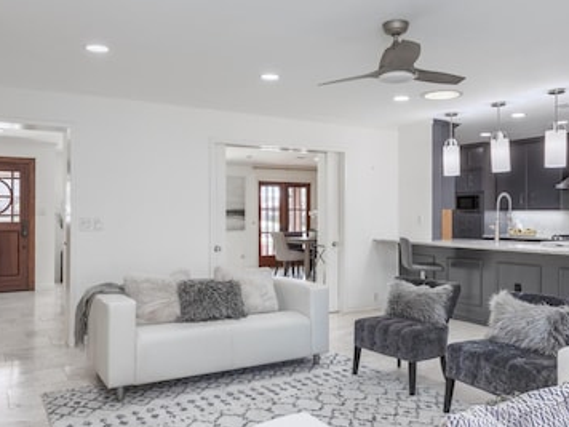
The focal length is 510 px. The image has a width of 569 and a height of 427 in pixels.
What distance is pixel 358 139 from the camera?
6.41m

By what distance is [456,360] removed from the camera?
9.87 feet

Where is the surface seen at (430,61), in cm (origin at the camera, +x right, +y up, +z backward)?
(106, 109, -373)

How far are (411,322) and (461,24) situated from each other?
78.0 inches

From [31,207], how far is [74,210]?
4.15 meters

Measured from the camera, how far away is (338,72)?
4032 mm

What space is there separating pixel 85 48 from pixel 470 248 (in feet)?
14.1

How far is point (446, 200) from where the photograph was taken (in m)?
6.45

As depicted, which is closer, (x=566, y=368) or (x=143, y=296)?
(x=566, y=368)

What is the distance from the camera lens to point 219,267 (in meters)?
4.47

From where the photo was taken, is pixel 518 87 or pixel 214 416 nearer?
pixel 214 416

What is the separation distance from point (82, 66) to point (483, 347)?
133 inches

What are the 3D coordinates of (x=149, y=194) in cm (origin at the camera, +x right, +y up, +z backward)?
(-131, 18, -500)

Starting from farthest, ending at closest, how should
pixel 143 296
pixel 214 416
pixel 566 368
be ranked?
1. pixel 143 296
2. pixel 214 416
3. pixel 566 368

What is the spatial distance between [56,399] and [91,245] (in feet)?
5.44

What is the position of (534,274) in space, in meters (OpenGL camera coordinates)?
(2.51, -0.61, -5.14)

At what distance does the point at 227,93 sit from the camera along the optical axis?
4.71 meters

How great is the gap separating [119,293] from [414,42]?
2.73m

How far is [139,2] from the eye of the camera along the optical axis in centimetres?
272

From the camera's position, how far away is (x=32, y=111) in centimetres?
454

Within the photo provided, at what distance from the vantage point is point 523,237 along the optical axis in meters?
7.46

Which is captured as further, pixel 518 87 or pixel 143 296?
pixel 518 87

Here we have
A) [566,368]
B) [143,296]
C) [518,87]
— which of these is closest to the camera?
[566,368]
